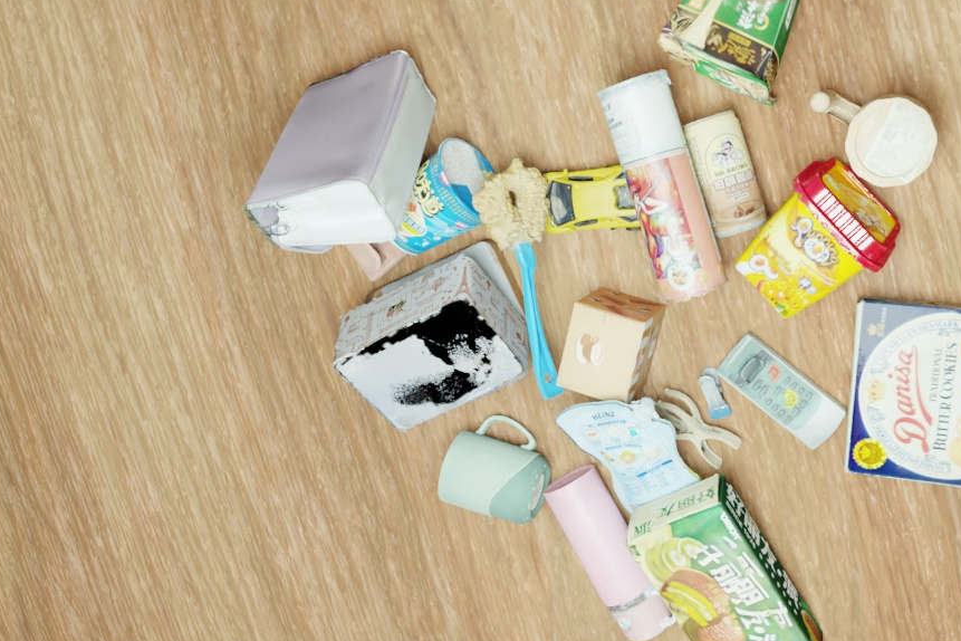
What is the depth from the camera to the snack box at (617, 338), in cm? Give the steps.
Edges: (622, 292), (593, 398)
True size across the line of sight ≈ 11.5 cm
Size in the image = √((622 - 593)² + (398 - 292)²) = 110 px
Focal length ≈ 1020 px
Distance = focal length × true size / size in the image = 1020 × 11.5 / 110 = 106.6 cm
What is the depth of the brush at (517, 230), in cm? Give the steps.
Edges: (486, 177), (562, 392)
True size across the line of sight ≈ 23.7 cm
Size in the image = √((562 - 486)² + (392 - 177)²) = 228 px
Distance = focal length × true size / size in the image = 1020 × 23.7 / 228 = 106.0 cm
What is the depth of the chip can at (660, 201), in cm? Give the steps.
Edges: (631, 77), (700, 296)
True size across the line of sight ≈ 22.3 cm
Size in the image = √((700 - 631)² + (296 - 77)²) = 230 px
Distance = focal length × true size / size in the image = 1020 × 22.3 / 230 = 98.9 cm
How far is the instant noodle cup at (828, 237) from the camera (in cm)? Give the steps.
Edges: (764, 297), (873, 191)
True size across the line of sight ≈ 14.6 cm
Size in the image = √((873 - 764)² + (297 - 191)²) = 152 px
Distance = focal length × true size / size in the image = 1020 × 14.6 / 152 = 98.0 cm
